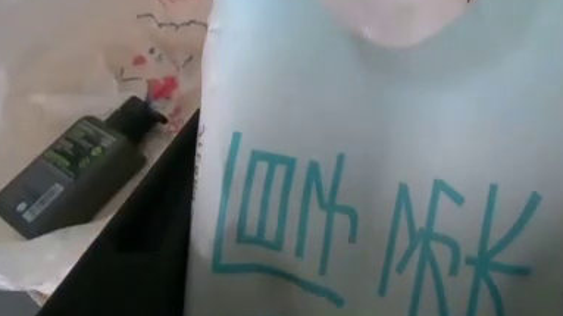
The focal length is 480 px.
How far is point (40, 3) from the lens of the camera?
0.429 metres

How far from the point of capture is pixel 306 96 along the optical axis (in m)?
0.080

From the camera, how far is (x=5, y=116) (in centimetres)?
45.5

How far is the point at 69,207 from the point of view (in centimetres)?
38.5

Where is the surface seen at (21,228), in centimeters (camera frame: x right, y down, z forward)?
(-18.6, 5.0, 37.8)

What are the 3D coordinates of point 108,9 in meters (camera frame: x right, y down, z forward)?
(-0.166, -0.145, 0.481)

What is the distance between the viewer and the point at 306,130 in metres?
0.079

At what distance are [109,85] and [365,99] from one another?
17.84 inches

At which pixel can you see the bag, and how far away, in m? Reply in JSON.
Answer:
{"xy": [11, 112], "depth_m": 0.460}

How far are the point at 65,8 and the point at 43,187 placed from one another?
168 millimetres

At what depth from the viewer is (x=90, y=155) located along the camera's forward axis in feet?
1.304

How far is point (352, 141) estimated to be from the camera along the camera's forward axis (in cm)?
7.9

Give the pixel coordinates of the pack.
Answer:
[422, 156]

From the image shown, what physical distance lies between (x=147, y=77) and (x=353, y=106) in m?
0.440

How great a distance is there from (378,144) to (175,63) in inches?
16.98

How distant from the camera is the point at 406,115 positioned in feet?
0.253
